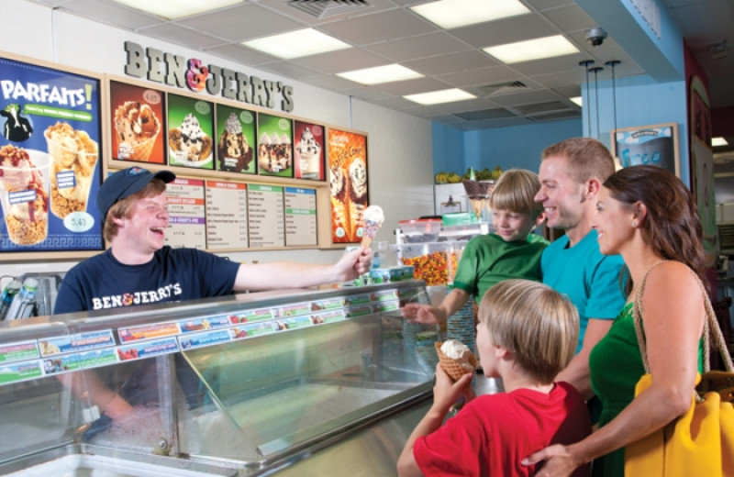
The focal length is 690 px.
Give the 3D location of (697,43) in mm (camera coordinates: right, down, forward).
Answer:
(3436, -2025, 7121)

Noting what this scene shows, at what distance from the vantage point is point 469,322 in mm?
3166

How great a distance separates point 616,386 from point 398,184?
727 centimetres

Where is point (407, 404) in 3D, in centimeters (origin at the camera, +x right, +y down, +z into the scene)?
(12, 49, 204)

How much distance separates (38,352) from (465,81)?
648 cm

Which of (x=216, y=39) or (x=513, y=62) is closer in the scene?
(x=216, y=39)

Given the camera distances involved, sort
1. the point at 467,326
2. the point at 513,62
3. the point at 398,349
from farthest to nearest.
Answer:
the point at 513,62 > the point at 467,326 > the point at 398,349

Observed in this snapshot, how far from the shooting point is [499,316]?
150 cm

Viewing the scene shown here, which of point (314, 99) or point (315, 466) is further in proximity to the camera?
point (314, 99)

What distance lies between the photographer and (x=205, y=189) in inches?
232

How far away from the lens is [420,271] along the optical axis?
497 centimetres

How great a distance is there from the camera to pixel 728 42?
7.10 metres

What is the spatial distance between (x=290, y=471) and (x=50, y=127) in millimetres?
3782

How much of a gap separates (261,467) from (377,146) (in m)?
7.04

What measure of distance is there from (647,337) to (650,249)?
0.21 metres

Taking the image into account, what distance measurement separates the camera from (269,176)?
652cm

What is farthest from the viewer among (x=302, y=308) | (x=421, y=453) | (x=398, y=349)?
(x=398, y=349)

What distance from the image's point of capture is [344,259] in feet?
7.42

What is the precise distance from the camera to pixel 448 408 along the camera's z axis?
1.55m

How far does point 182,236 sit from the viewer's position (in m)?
5.64

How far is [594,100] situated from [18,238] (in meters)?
5.85

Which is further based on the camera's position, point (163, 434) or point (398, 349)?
point (398, 349)

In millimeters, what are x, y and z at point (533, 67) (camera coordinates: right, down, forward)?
(1666, -1712, 6859)
